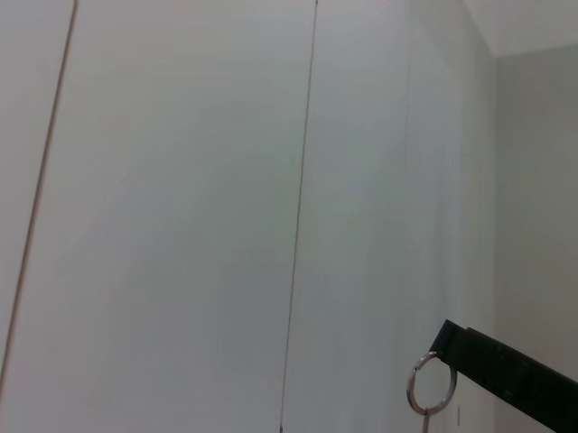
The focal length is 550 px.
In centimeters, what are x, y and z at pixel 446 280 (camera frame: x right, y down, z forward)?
(37.5, 14.3, 126.8)

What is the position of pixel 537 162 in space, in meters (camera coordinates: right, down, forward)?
(0.788, -0.174, 1.720)

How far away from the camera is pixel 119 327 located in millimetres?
494

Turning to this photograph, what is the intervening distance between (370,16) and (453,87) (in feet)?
1.624

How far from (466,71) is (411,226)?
624mm

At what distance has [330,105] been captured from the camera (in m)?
0.841

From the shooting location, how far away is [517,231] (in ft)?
5.567

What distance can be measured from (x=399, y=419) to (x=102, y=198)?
74.0 centimetres

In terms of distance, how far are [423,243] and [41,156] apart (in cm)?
86.6

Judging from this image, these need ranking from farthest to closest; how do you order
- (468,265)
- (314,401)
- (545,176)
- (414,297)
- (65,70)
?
(545,176), (468,265), (414,297), (314,401), (65,70)

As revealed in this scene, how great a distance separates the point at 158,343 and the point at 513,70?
1.698 m

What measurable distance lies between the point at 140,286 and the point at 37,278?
0.338 ft

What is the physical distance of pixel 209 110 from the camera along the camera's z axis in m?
0.608

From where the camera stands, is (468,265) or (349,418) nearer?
(349,418)

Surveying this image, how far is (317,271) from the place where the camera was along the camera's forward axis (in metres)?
0.785

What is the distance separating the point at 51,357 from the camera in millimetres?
438

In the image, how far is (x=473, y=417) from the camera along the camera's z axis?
1397 mm

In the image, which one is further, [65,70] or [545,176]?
[545,176]

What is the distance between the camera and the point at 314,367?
76.7 cm

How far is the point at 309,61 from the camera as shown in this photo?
795mm

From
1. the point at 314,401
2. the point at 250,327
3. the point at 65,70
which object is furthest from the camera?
the point at 314,401

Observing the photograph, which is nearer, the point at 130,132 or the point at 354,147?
the point at 130,132

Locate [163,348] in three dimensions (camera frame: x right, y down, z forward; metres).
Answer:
(-0.116, 0.126, 0.536)
